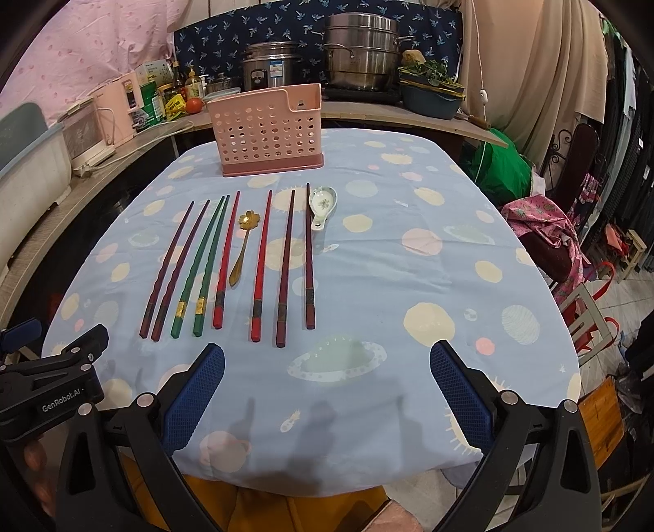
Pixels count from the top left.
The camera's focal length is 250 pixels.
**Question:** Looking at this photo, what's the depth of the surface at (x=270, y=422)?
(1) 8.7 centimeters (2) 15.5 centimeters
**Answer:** 2

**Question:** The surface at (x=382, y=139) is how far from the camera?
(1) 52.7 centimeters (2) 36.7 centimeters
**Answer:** 1

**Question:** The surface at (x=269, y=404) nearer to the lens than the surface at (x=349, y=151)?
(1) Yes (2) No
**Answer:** 1

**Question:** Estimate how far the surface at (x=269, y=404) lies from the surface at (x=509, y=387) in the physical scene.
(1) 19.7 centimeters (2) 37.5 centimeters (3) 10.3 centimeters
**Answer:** 1

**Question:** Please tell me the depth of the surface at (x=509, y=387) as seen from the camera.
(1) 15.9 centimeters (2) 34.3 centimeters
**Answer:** 1

